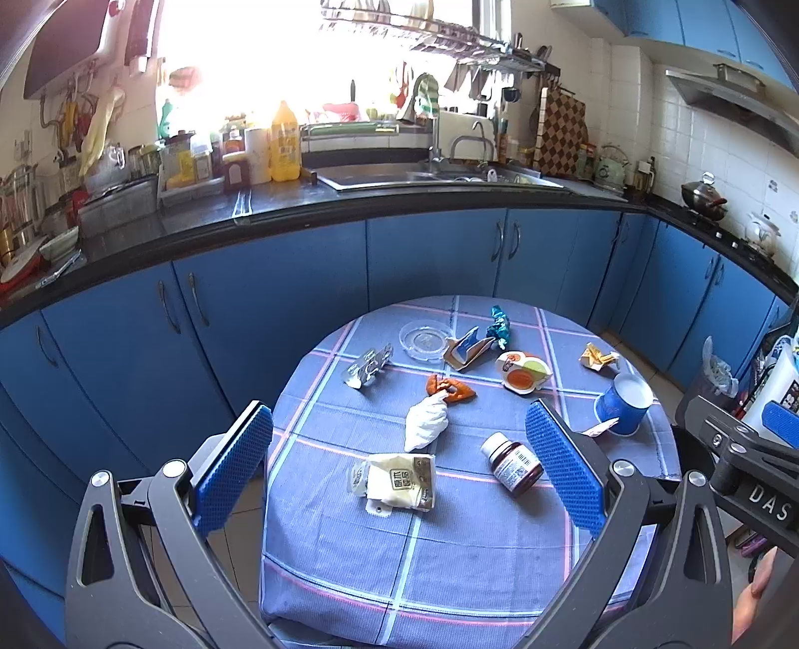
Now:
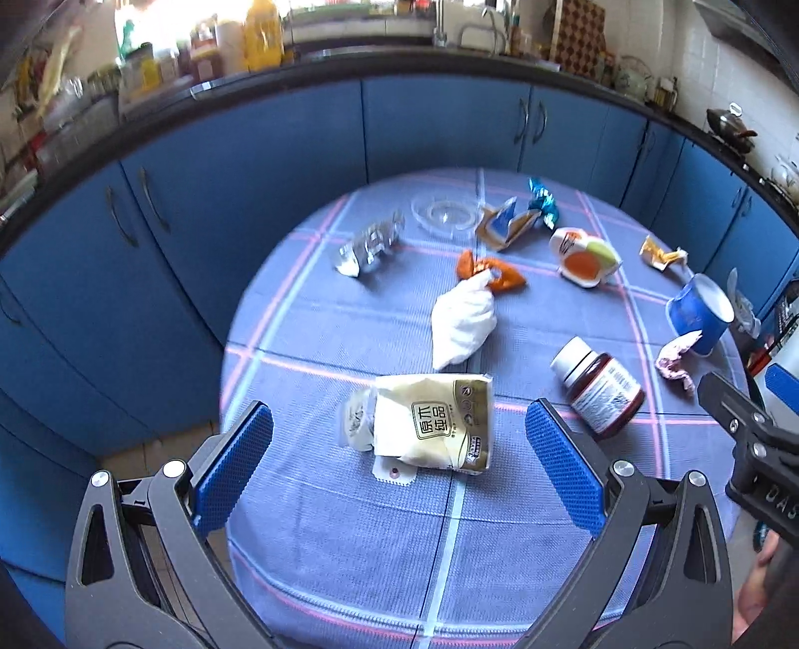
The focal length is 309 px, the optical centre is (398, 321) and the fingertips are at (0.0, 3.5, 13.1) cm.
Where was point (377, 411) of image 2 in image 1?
[369, 474]
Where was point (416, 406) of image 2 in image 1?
[392, 471]
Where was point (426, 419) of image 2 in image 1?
[398, 479]
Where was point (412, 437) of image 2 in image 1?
[389, 489]
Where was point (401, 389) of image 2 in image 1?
[384, 461]
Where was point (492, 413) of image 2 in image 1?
[435, 476]
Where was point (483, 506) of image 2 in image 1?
[431, 531]
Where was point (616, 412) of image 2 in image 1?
[518, 478]
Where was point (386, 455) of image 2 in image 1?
[373, 498]
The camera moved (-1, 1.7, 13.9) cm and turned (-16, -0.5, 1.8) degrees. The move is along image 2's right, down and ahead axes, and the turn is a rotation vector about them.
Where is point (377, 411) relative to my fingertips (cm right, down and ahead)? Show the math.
Match in image 1: (369, 474)
Lens distortion: too large to triangulate
Depth ≈ 17.7 cm
Right of the camera = (x - centre x) · depth / focal length = (377 - 398) · 17.7 / 309 = -1.2 cm
Down from the camera = (y - centre y) · depth / focal length = (411 - 321) · 17.7 / 309 = 5.2 cm
Offset = (right, down, depth) - fingertips = (-1.2, 5.2, 17.7) - (0.0, 3.5, 13.1) = (-1.2, 1.7, 4.6) cm
Would closing now pinch that exact spot? no
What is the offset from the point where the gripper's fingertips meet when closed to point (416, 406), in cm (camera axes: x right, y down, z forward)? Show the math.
Match in image 1: (392, 471)
Lens distortion: too large to triangulate
Depth ≈ 17.5 cm
Right of the camera = (x - centre x) · depth / focal length = (416 - 398) · 17.5 / 309 = 1.0 cm
Down from the camera = (y - centre y) · depth / focal length = (406 - 321) · 17.5 / 309 = 4.8 cm
Offset = (right, down, depth) - fingertips = (1.0, 4.8, 17.5) - (0.0, 3.5, 13.1) = (1.0, 1.3, 4.4) cm
Would closing now pinch that exact spot? no
